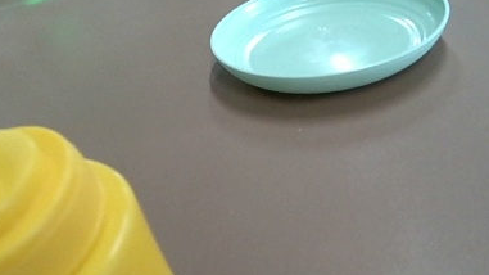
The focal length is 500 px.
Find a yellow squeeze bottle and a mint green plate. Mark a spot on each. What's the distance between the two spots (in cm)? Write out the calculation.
Yellow squeeze bottle: at (19, 252), depth ≈ 7.8 cm
Mint green plate: at (339, 32), depth ≈ 44.0 cm
Gap in the image plane ≈ 17.3 cm
Depth gap = 44.0 − 7.8 = 36.2 cm
Distance = √(gap in the image plane² + depth gap²) = √(17.3² + 36.2²) = 40.1 cm
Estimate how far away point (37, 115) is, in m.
0.441
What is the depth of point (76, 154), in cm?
9.0
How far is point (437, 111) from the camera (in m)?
0.333
